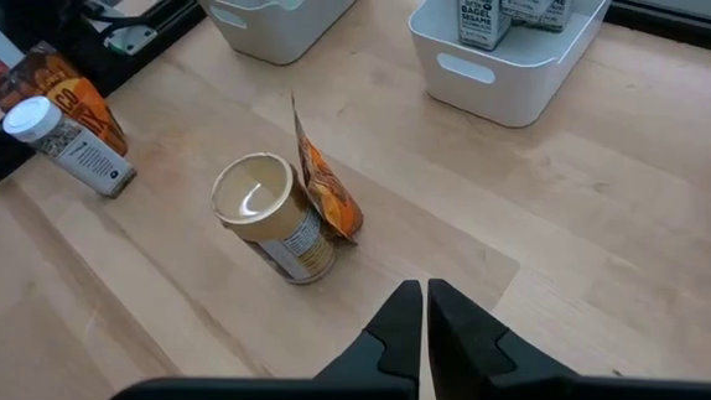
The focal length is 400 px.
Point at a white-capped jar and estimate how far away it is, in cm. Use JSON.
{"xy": [36, 123], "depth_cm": 35.3}
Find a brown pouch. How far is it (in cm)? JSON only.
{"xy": [330, 197], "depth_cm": 30.6}
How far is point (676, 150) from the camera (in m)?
0.35
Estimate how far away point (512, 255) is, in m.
0.33
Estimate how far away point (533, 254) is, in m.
0.32
